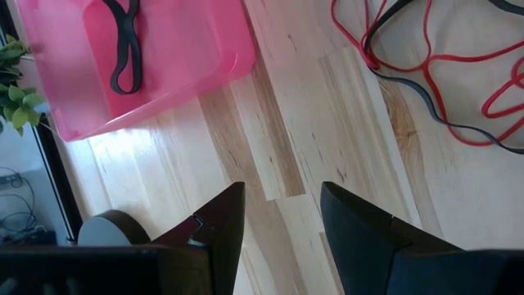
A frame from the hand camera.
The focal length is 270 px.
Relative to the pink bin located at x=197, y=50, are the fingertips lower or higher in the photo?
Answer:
Lower.
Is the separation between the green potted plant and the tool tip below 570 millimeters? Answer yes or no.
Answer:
Yes.
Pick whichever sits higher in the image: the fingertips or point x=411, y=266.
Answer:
The fingertips.
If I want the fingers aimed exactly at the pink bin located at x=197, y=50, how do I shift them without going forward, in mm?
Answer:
left 81, up 59
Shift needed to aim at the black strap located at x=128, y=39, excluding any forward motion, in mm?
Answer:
left 173, up 72
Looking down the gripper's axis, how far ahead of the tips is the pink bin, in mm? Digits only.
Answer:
202
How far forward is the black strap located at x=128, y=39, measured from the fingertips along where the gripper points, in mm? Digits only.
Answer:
242
